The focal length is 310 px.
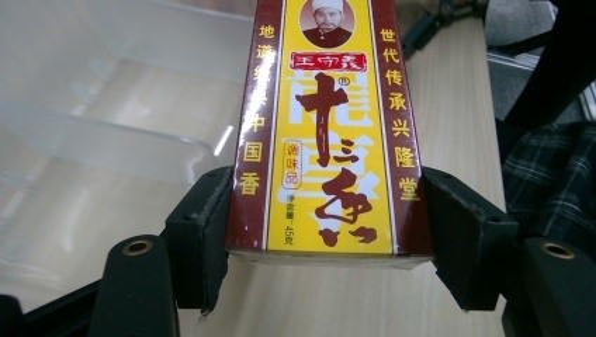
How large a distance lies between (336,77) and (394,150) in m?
0.036

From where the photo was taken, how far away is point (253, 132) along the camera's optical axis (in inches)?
3.88

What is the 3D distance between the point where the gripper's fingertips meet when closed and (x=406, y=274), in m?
0.113

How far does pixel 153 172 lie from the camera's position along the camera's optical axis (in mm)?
197

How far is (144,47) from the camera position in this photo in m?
0.250

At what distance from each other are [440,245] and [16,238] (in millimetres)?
230

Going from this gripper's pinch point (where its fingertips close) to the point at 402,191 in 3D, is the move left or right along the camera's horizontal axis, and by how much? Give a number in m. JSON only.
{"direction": "right", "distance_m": 0.021}

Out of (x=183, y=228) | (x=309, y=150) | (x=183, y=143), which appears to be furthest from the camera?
(x=183, y=143)

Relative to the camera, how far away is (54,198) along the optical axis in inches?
7.59

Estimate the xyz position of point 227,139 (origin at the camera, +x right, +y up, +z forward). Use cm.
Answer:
(-5.3, 2.2, 22.6)

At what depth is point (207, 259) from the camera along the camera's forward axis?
0.070 m

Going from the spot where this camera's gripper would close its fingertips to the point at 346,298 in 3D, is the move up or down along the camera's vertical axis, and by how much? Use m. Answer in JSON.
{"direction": "down", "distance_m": 0.070}

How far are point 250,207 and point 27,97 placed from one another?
195 mm

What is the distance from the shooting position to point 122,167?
0.198m

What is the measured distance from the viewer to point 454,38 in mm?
306

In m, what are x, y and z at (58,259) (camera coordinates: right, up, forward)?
(-0.140, -0.053, 0.177)

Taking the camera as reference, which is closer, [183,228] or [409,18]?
[183,228]

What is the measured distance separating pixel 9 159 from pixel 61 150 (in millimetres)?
26

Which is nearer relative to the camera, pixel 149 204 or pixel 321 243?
pixel 321 243

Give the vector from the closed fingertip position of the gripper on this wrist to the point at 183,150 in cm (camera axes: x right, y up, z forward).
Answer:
(-7.1, 1.7, 5.0)

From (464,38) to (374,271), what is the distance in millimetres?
259

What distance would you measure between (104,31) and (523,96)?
0.539 meters

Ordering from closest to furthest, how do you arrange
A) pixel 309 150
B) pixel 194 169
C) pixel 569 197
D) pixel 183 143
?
pixel 309 150
pixel 183 143
pixel 194 169
pixel 569 197

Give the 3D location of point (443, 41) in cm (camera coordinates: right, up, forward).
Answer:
(14.5, 12.8, 30.3)

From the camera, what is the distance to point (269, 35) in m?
0.129

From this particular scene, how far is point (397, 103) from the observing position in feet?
0.347

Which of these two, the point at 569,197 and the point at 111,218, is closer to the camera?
the point at 111,218
